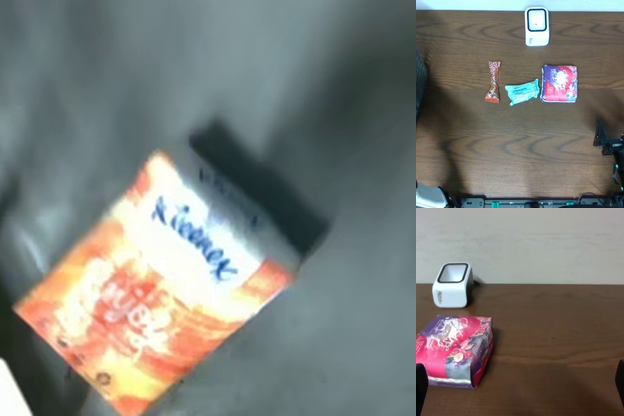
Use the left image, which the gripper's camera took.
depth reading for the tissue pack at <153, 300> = 0.166 m
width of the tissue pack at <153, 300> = 0.050 m
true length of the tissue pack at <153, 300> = 0.075 m
